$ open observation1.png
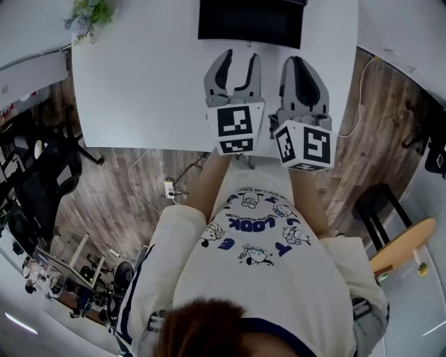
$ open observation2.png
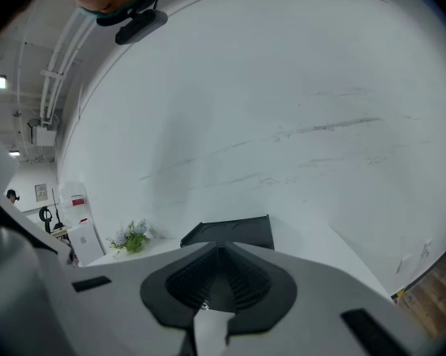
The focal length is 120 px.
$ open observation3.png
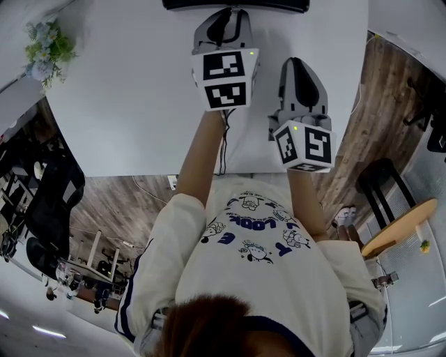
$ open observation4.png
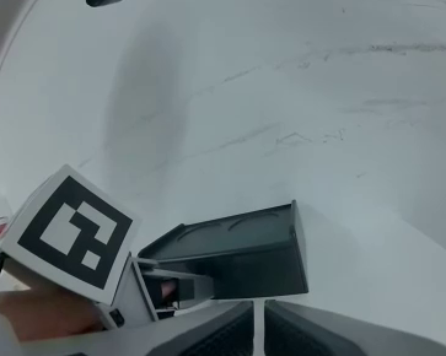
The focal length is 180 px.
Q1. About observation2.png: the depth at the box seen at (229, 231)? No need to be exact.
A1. 32 cm

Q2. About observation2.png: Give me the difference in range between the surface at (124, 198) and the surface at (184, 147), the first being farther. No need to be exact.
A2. 14 cm

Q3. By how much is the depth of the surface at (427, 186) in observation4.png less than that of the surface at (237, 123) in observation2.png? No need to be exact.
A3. 16 cm

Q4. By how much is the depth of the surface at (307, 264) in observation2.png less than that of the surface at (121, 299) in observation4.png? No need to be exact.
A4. 3 cm

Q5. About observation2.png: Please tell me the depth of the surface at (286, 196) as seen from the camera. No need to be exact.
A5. 33 cm

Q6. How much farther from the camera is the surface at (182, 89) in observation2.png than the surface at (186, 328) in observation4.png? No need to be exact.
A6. 34 cm

